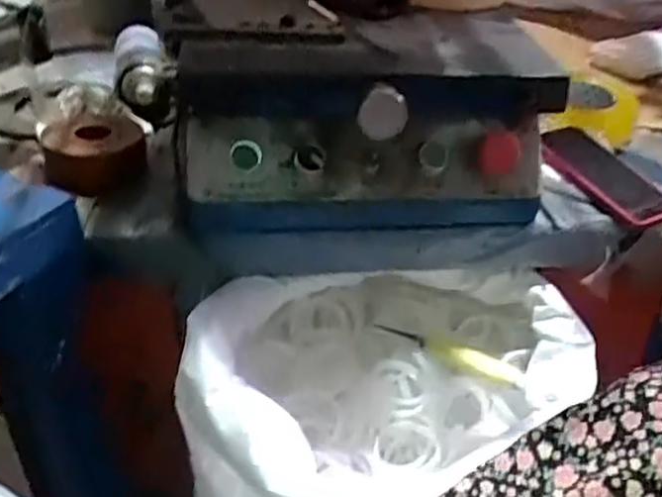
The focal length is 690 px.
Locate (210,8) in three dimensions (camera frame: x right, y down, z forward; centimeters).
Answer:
(-15.7, -31.4, 90.9)

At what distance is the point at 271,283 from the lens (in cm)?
69.1

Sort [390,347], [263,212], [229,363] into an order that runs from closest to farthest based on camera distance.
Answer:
[229,363] → [263,212] → [390,347]

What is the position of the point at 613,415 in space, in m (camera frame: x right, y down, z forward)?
(0.209, 0.124, 0.501)

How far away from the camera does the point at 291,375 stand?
0.66 metres

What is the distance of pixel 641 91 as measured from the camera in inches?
36.91

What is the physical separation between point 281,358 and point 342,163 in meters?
0.19

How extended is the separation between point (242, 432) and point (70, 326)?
0.27m

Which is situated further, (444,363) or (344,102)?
(444,363)

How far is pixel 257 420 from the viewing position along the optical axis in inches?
21.44

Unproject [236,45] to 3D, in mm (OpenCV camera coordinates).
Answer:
(-87, -186, 635)

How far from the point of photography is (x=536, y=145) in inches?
28.86

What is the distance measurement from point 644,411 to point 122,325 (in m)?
0.50

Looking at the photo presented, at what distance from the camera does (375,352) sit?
2.369 ft

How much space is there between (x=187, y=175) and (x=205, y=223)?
0.05m

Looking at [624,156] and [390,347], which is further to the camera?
[624,156]

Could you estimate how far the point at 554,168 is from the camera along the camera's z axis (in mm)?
737

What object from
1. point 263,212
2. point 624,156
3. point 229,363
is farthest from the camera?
point 624,156

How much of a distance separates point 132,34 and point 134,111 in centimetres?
14.4

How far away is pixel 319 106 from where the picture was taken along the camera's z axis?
2.101ft

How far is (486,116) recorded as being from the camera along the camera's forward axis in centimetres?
63.0

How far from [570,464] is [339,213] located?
306 millimetres

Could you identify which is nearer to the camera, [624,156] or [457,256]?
[457,256]
